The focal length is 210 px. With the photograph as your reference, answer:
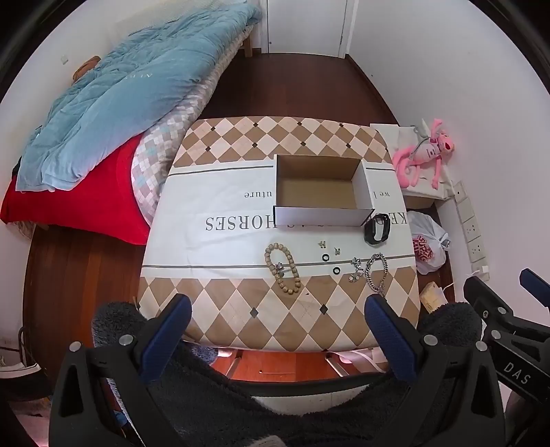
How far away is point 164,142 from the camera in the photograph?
501 mm

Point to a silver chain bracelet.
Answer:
(377,274)

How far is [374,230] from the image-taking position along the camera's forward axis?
14.73 inches

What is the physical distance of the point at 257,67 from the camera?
5.039 ft

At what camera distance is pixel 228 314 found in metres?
0.345

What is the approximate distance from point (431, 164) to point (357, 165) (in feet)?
2.315

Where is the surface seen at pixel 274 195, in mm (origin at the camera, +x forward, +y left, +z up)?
(362, 4, 67)

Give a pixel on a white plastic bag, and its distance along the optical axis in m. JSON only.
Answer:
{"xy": [428, 246], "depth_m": 0.668}

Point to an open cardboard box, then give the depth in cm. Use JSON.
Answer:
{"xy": [322, 209], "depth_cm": 35.1}

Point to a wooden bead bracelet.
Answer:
(283, 267)

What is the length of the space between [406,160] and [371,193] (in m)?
0.666

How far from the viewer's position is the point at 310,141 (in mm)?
504

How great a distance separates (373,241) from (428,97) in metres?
1.029

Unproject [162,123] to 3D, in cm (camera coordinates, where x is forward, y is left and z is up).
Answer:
(51.2, 34.8, 33.7)

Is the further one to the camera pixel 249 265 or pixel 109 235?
pixel 109 235

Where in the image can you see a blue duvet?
(113, 104)

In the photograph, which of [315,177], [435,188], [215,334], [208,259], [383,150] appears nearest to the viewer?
[215,334]

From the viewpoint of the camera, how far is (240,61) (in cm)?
162.4

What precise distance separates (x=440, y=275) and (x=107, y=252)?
1.697 meters

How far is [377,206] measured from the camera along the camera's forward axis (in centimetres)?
43.1

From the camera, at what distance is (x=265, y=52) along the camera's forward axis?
1.716 metres

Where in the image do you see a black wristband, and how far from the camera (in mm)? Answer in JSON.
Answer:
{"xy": [377, 229], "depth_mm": 408}

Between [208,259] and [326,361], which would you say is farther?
[326,361]
